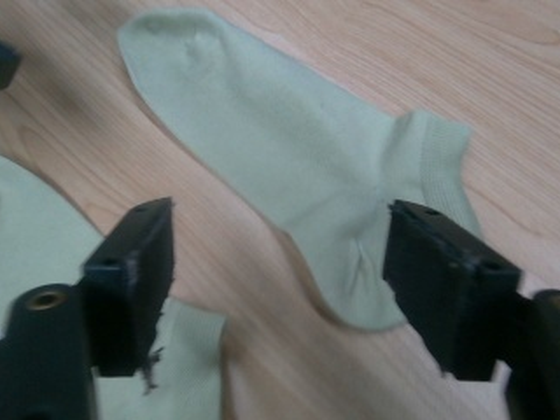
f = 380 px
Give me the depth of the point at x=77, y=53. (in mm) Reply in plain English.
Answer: From the lens, the point at x=77, y=53 is about 196mm away.
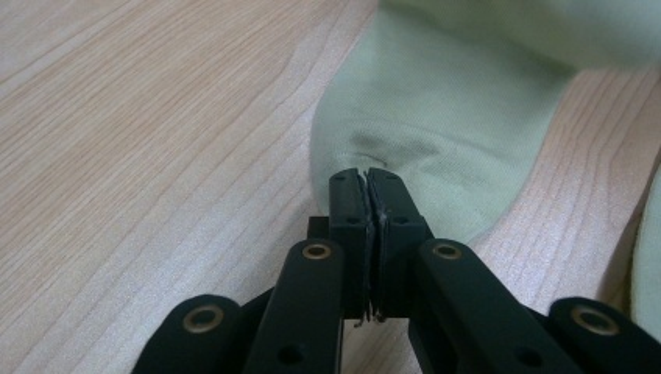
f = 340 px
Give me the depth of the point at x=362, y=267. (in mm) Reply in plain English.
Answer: From the lens, the point at x=362, y=267 is about 74mm away.
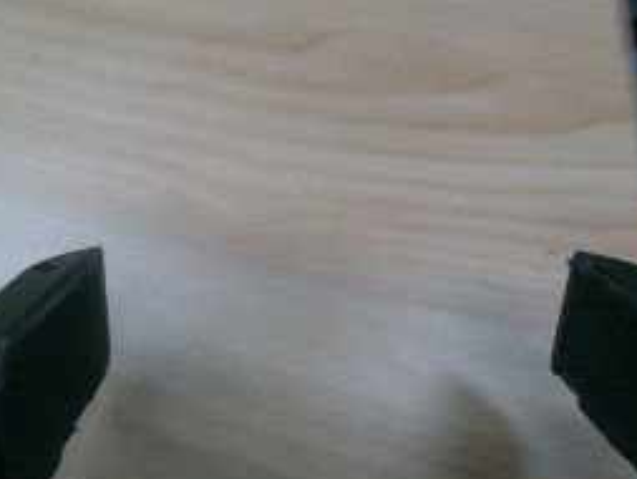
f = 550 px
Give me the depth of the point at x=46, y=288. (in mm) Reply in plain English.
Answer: From the lens, the point at x=46, y=288 is about 73mm away.
